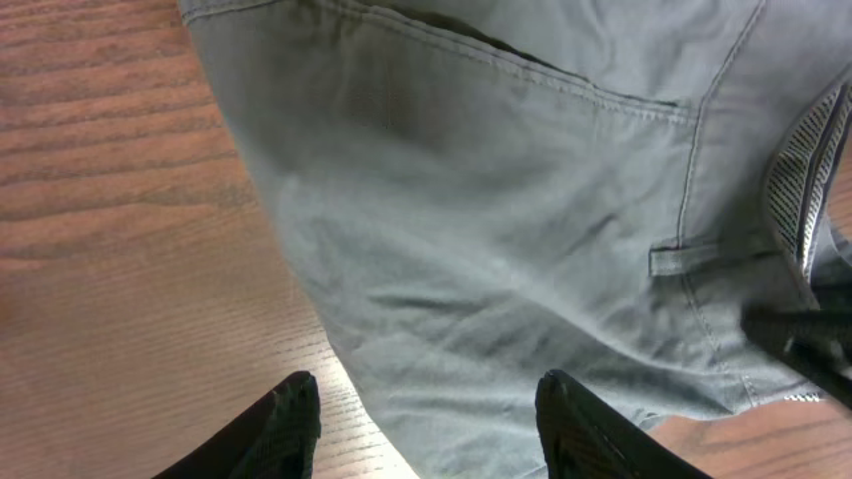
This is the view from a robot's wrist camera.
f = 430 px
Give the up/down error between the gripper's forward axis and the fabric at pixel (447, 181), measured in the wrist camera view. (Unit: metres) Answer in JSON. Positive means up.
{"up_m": 0.014}
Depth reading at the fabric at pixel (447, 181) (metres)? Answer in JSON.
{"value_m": 0.182}
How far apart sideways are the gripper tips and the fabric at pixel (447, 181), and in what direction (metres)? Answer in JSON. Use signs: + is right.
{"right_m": 0.008}
